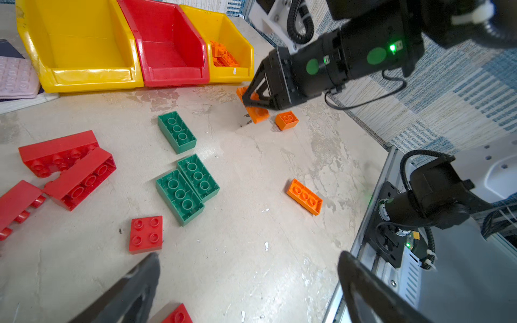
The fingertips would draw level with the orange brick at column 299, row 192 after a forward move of 20.3 cm.
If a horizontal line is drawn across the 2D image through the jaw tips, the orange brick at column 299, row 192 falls above it.
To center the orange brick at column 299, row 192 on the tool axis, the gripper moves 9.5 cm right and 11.4 cm down.
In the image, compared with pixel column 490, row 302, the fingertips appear higher.
